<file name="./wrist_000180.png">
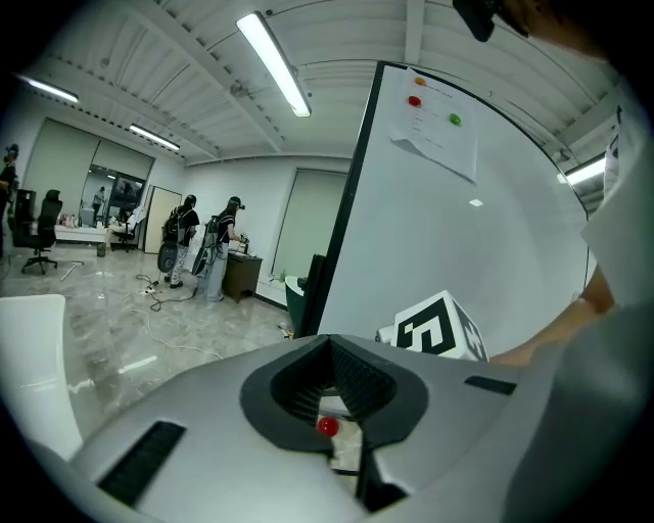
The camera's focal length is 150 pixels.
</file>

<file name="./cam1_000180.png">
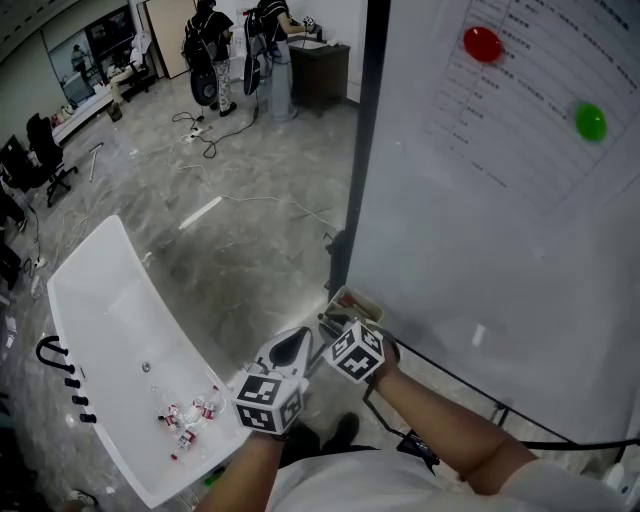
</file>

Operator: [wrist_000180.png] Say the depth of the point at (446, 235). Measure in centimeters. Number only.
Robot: 23
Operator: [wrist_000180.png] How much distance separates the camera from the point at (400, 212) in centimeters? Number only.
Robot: 24
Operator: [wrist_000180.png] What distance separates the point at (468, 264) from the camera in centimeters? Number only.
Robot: 23
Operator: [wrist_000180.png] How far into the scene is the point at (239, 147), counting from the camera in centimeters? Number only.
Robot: 268
